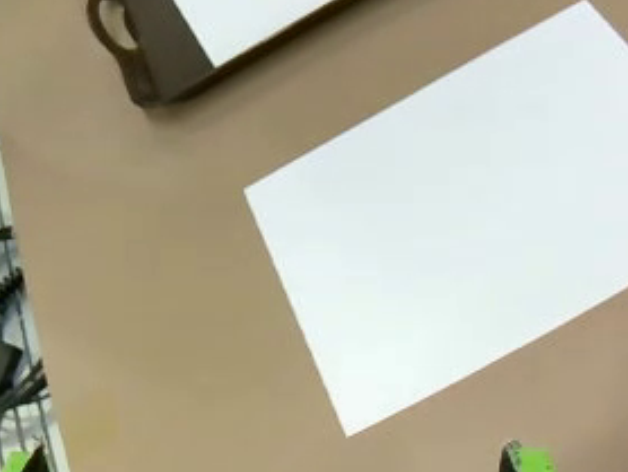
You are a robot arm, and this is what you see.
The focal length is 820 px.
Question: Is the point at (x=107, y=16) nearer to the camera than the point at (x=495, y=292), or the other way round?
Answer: the point at (x=495, y=292)

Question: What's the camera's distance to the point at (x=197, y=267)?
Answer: 23.3 in

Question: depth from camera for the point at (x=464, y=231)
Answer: 20.8 in

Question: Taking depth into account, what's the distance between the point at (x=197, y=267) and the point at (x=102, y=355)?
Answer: 3.8 in

